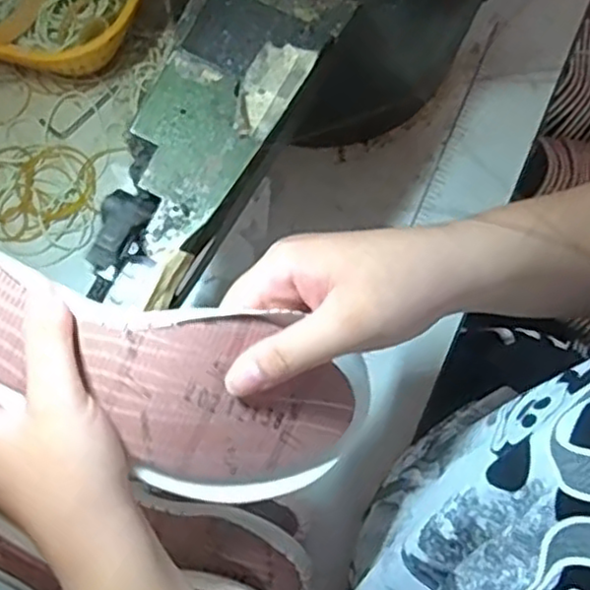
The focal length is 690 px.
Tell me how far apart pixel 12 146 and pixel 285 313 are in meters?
0.325

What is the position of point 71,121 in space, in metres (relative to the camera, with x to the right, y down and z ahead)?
(-0.181, -0.140, 0.548)

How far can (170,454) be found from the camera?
1.058ft

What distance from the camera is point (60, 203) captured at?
0.532 metres

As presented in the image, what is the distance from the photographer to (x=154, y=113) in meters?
0.364

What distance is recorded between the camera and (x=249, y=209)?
21.36 inches

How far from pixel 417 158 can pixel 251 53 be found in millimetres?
229

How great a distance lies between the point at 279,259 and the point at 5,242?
297 mm

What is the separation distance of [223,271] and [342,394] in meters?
0.207

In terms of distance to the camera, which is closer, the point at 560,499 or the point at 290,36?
the point at 560,499

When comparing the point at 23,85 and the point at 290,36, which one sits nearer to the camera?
the point at 290,36

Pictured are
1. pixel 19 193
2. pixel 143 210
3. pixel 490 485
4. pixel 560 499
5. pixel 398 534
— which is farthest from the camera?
pixel 19 193

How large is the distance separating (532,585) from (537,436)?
0.192 feet

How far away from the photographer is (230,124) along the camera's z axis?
363 millimetres

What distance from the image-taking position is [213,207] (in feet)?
1.177

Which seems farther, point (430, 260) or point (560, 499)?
point (430, 260)

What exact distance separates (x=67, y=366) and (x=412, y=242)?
16.7 cm

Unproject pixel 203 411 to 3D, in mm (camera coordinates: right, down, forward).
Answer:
(-43, 55, 323)

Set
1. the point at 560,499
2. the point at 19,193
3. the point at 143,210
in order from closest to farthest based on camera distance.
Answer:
the point at 560,499 → the point at 143,210 → the point at 19,193

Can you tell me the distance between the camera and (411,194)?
55.7 cm

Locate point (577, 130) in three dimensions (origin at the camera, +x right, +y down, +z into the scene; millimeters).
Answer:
(417, -244, 1061)

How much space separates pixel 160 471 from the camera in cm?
32.5

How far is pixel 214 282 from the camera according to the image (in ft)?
1.760
